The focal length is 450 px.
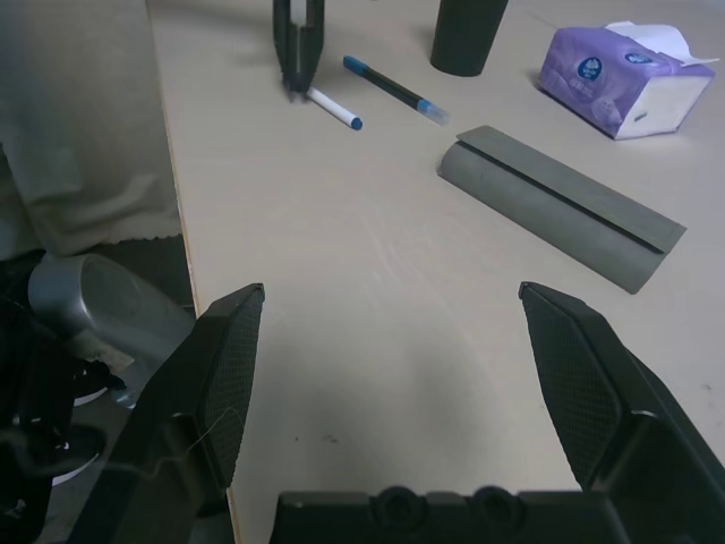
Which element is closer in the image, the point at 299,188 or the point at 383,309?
the point at 383,309

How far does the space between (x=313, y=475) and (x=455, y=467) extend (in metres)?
0.060

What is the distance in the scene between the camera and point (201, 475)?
3.38 inches

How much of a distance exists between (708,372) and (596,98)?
0.299 metres

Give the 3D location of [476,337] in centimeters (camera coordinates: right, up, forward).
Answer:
(6.5, -3.6, 23.9)

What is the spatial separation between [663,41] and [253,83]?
0.401 metres

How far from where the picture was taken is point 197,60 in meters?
0.437

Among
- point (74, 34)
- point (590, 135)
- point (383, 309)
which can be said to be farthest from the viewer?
point (74, 34)

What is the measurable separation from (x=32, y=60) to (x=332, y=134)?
0.925 metres

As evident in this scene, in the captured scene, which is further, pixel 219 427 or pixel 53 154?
pixel 53 154

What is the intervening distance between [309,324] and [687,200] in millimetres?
342

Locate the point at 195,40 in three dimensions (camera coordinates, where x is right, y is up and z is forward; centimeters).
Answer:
(-17.0, 24.5, 47.1)

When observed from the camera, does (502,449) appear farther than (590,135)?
No

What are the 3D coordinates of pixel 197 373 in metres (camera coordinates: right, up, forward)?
(-0.031, -0.020, 0.087)

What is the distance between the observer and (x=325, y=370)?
0.213 meters

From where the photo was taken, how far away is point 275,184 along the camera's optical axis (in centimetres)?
31.2

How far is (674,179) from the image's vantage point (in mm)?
392

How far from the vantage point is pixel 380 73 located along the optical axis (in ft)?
1.563

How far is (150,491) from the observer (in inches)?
2.73

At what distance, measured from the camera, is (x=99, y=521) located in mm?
61

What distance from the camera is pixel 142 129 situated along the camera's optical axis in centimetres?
112.1

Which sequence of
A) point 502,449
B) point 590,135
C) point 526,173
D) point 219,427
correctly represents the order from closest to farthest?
1. point 219,427
2. point 502,449
3. point 526,173
4. point 590,135

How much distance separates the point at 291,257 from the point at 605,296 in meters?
0.194
